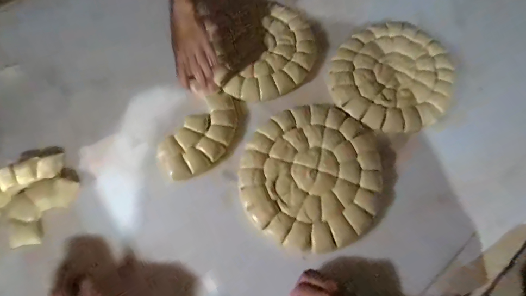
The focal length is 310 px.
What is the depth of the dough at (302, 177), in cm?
59.0
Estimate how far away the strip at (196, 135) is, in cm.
62.5
